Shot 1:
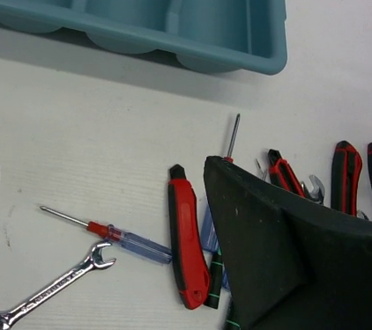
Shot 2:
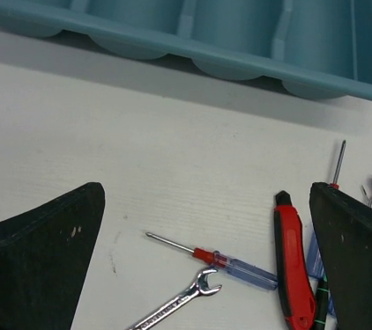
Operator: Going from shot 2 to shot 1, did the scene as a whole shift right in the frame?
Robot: no
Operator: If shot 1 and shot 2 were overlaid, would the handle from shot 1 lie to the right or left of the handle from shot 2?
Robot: left
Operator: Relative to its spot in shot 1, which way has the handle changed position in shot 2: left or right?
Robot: right
